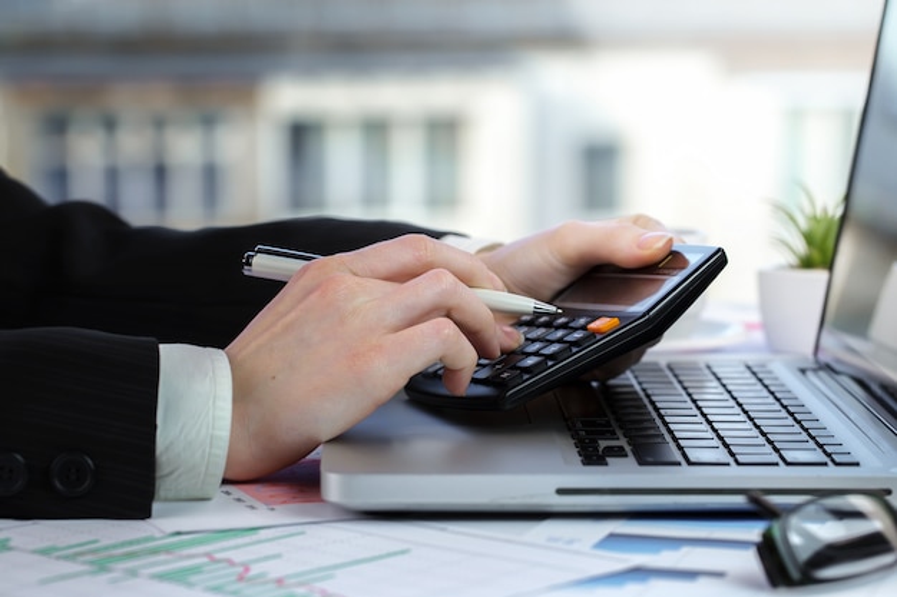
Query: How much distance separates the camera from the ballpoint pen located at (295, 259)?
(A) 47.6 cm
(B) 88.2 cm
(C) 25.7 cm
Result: B
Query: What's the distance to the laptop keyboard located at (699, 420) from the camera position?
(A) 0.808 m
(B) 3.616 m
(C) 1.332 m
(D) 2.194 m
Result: A
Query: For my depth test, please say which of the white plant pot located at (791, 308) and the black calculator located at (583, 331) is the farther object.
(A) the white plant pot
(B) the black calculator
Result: A
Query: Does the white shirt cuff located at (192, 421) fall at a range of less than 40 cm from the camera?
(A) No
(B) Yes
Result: A
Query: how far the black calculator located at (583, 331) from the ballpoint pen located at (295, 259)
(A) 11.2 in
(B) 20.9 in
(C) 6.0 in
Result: C
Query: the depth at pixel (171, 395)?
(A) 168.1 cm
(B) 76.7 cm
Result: B
